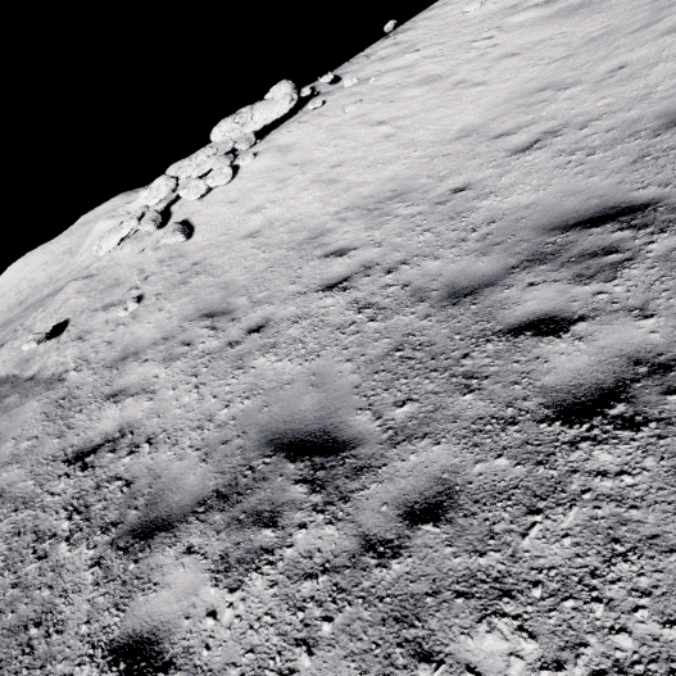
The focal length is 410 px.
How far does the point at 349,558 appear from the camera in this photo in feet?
8.84

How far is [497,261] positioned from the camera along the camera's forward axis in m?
4.96

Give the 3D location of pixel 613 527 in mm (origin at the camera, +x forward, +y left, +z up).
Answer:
(2122, -1500, -1032)

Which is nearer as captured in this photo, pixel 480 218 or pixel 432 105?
pixel 480 218

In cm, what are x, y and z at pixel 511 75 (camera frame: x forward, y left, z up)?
(1015, -423, 638)

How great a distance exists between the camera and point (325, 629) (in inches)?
95.1

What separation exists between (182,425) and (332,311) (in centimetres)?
243

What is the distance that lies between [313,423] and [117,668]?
232 cm

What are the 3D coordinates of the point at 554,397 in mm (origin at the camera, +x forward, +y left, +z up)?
(2983, -1622, -443)

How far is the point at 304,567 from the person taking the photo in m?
2.80

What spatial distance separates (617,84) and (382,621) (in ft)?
30.2

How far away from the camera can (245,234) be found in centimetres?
981

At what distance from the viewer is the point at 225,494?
3.79 meters

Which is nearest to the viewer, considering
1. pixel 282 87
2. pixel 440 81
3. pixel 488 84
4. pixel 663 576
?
pixel 663 576

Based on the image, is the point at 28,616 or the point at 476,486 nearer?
the point at 476,486

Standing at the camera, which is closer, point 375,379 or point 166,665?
point 166,665

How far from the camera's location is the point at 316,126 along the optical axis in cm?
1275

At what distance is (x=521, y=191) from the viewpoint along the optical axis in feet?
19.9

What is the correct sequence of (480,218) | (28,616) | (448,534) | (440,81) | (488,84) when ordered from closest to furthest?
(448,534) < (28,616) < (480,218) < (488,84) < (440,81)

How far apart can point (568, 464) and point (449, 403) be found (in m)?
1.07

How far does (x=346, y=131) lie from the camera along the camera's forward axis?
11.6 meters

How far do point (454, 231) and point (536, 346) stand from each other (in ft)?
10.1

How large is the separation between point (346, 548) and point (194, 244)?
943 cm
